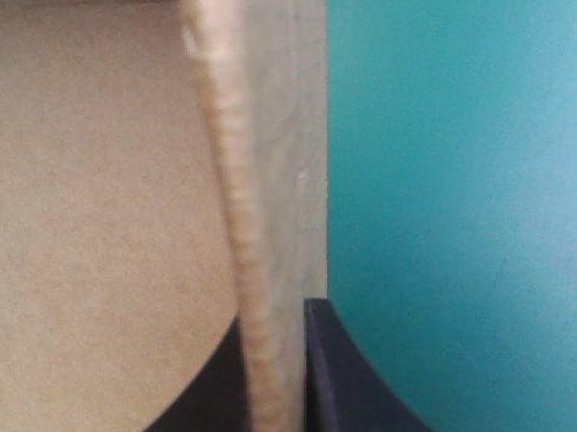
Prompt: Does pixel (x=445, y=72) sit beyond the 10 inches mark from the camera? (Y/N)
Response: Y

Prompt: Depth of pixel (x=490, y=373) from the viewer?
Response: Maybe 13.2 inches.

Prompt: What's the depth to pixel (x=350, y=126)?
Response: The depth is 16.1 inches.

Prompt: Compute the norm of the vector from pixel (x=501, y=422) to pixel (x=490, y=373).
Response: approx 1.0 inches

